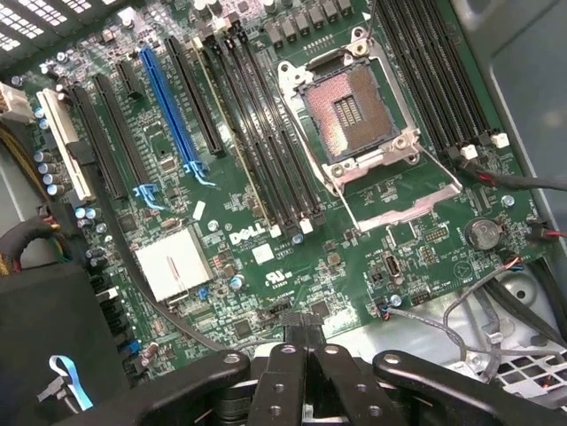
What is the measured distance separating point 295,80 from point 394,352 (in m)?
0.196

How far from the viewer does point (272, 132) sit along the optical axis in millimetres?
250

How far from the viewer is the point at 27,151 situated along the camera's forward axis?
263 mm

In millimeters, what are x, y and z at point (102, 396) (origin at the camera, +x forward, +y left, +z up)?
(217, 113, -112)

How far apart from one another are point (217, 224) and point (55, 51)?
0.609 feet

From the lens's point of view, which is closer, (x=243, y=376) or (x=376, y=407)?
(x=376, y=407)

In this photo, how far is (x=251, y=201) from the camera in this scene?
25.4cm

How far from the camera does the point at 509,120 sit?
8.99 inches

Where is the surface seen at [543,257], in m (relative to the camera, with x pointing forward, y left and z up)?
(0.252, -0.191, -0.029)

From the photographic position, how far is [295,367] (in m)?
0.097

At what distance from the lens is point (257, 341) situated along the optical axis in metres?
0.257

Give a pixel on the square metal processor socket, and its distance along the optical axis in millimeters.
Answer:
(354, 115), 244 millimeters

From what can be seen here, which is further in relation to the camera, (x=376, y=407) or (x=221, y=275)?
(x=221, y=275)

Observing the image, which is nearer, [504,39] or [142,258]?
[504,39]

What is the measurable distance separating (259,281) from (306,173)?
86mm

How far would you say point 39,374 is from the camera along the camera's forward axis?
18.3 centimetres

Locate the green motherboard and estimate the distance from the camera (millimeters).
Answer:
(267, 213), 245 millimeters

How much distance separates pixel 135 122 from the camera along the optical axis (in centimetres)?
26.3

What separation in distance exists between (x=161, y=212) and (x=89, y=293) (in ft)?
0.244
